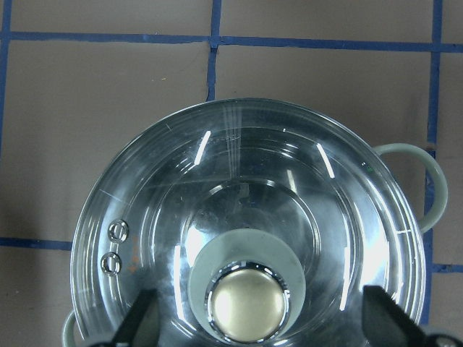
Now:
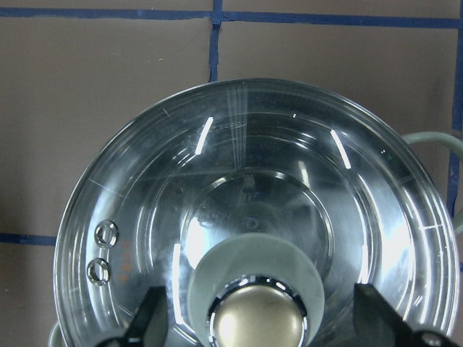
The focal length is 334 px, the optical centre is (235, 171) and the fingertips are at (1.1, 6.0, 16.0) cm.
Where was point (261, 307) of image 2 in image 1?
[250, 287]
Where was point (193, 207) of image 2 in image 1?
[193, 212]
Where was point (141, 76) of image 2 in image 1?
[145, 94]
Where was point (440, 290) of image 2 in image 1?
[409, 287]
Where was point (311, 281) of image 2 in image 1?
[294, 269]
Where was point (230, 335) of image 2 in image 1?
[224, 310]
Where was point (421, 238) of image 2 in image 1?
[395, 241]
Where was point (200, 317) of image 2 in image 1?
[199, 300]
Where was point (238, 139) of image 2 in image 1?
[233, 150]
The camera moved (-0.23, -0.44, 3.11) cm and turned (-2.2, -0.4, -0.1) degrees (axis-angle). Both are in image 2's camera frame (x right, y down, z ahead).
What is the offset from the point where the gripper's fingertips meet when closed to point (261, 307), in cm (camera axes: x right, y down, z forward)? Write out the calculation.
Same point in image 1: (250, 287)
Lens distortion: small
Corrected for the turn = (250, 287) rotated by (2.2, 0.4, 0.1) degrees = (252, 273)
Parallax in y = 273 - 307 = -34 px
Pixels from centre = 273 - 171 = 102 px
Depth = (focal length * move down - pixels from centre * move ahead) / parallax = (334 * (-0.44) - 102 * 3.11) / (-34) = (-146.96 - 317.22) / (-34) = -464.18 / (-34) = 13.7 cm
Right of the camera = (x - centre x) * depth / focal length = (261 - 235) * 13.7 / 334 = 1.1 cm
Down from the camera = (y - centre y) * depth / focal length = (307 - 171) * 13.7 / 334 = 5.6 cm
From the fingertips = (right, down, depth) - fingertips = (1.1, 5.6, 13.7) - (1.1, 6.0, 16.0) = (0.0, -0.4, -2.3) cm
Between the fingers? yes
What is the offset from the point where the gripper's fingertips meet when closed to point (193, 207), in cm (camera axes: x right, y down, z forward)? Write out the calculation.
Same point in image 1: (193, 212)
Lens distortion: small
Corrected for the turn = (193, 212) rotated by (2.2, 0.4, 0.1) degrees = (195, 199)
Parallax in y = 199 - 207 = -8 px, too small to triangulate
Depth: about 27.7 cm
Right of the camera = (x - centre x) * depth / focal length = (193 - 235) * 27.7 / 334 = -3.5 cm
Down from the camera = (y - centre y) * depth / focal length = (207 - 171) * 27.7 / 334 = 3.0 cm
From the fingertips = (right, down, depth) - fingertips = (-3.5, 3.0, 27.7) - (1.1, 6.0, 16.0) = (-4.6, -3.0, 11.7) cm
Between the fingers? no
